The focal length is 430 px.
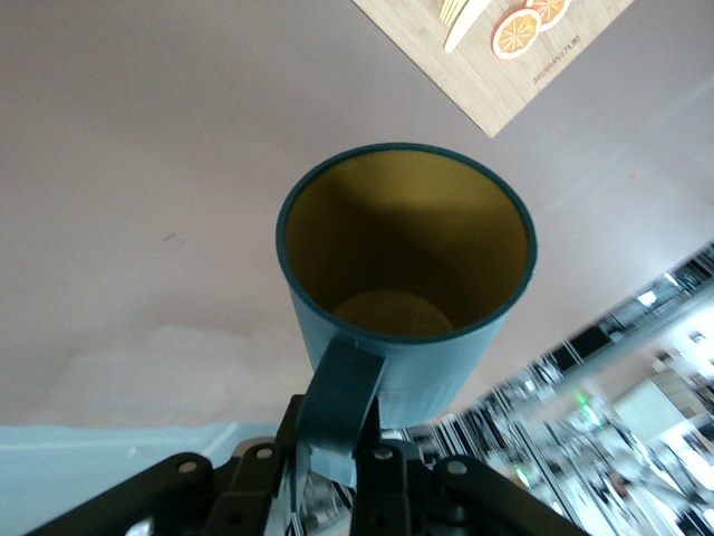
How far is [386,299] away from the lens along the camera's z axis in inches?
8.24

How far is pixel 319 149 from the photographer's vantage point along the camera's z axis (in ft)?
1.79

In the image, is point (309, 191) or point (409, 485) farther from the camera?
point (309, 191)

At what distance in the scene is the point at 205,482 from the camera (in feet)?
0.36

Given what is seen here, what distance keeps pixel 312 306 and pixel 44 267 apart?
0.55 meters

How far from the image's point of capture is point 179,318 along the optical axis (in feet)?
2.26

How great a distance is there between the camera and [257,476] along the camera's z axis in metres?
0.11

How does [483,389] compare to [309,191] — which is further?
[483,389]

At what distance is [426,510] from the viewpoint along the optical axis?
10.8 centimetres

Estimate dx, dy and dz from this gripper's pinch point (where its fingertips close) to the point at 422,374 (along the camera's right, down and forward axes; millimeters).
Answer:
(29, -31, -32)

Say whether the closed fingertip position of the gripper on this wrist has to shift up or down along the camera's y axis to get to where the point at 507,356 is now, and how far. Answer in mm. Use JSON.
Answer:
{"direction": "down", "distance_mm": 206}

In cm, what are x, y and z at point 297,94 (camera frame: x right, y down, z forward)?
(-7.1, -19.9, 48.1)

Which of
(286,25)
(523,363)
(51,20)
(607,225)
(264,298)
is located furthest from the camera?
(523,363)

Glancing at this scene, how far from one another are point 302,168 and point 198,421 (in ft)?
2.26

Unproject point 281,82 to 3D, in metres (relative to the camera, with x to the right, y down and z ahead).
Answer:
(-0.085, -0.205, 0.464)

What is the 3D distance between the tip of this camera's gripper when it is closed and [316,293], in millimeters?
59

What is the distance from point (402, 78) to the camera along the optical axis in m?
0.51

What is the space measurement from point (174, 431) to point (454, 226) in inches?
45.16

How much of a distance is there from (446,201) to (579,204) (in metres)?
0.81

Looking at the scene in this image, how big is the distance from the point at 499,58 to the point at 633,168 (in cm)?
48.1

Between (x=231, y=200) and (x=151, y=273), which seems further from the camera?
(x=151, y=273)

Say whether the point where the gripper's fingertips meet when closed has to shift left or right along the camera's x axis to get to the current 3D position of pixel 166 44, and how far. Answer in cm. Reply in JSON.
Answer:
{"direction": "left", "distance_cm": 17.0}

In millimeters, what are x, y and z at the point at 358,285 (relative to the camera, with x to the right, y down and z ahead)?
(-1, 6, 205)

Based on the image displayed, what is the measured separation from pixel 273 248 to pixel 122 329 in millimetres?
268

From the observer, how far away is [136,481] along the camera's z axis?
0.10 meters

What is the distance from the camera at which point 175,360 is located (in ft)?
2.51

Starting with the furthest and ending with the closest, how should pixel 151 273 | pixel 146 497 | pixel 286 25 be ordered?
pixel 151 273, pixel 286 25, pixel 146 497
